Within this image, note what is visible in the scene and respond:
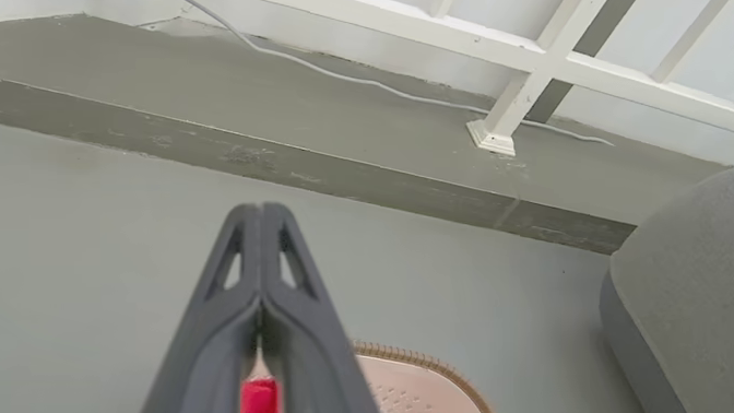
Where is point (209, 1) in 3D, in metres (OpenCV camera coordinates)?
(-0.274, -0.363, 0.908)

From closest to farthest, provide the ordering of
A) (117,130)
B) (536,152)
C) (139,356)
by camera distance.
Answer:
1. (139,356)
2. (117,130)
3. (536,152)

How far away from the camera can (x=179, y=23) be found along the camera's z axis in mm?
898

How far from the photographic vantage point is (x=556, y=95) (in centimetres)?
113.1

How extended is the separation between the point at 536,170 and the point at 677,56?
10.32 inches

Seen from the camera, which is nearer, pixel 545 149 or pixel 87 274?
pixel 87 274

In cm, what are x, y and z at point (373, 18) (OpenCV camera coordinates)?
(0.7, -26.9, 78.4)

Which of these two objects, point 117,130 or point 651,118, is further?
point 651,118

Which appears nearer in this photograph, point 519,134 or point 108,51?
point 108,51

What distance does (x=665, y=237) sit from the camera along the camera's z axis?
710 mm

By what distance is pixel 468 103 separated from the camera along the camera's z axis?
3.577 ft

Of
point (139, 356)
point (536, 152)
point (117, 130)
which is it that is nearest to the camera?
point (139, 356)

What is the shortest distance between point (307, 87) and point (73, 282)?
51.2 centimetres

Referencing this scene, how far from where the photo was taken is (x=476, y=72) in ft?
3.661

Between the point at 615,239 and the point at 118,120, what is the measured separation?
80.5 cm

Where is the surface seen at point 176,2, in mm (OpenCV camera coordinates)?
(-324, -354, 877)

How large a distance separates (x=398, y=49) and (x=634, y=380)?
0.653 meters

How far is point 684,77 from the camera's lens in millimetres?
1047

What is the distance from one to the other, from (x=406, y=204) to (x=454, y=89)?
0.358m

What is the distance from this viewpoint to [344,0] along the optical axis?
76.0cm

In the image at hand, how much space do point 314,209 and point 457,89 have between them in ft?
1.568

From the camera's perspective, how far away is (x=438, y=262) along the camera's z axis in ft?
2.663

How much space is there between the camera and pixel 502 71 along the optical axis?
1122mm
